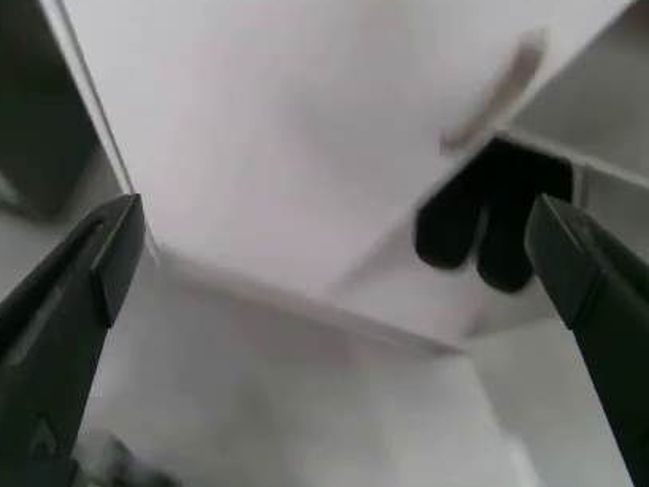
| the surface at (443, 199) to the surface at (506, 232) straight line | 7.9 centimeters |
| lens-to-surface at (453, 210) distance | 59.1 centimeters |
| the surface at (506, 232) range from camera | 58.8 centimeters |
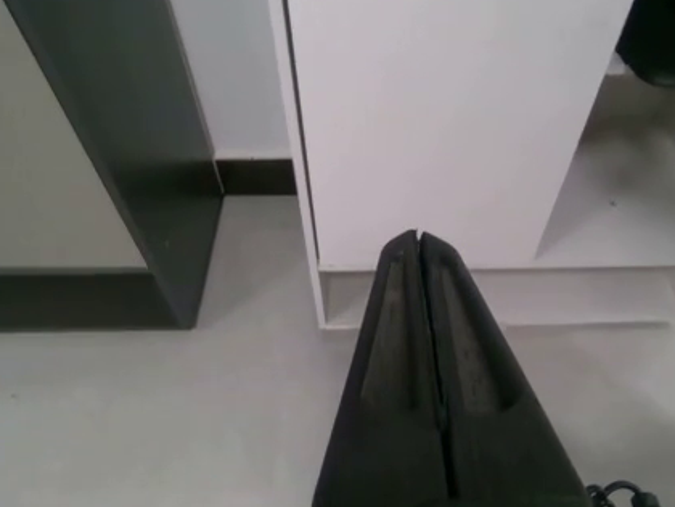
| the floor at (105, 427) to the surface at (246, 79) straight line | 46.7 centimeters |
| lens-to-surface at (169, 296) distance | 63.2 centimeters |
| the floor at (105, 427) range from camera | 62.1 centimeters |
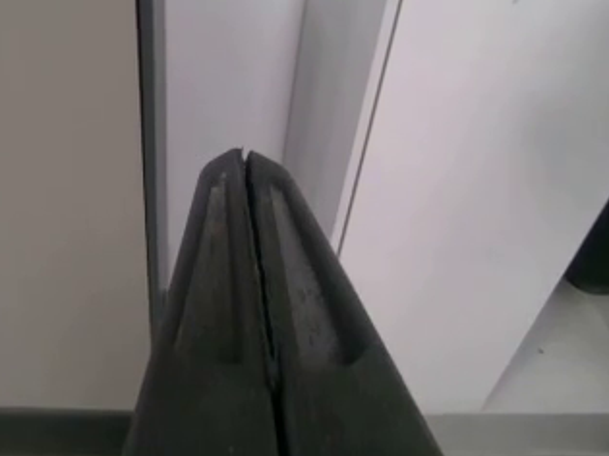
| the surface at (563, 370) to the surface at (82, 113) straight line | 75.4 centimeters |
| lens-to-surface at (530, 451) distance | 98.8 centimeters |
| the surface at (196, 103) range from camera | 80.2 centimeters |
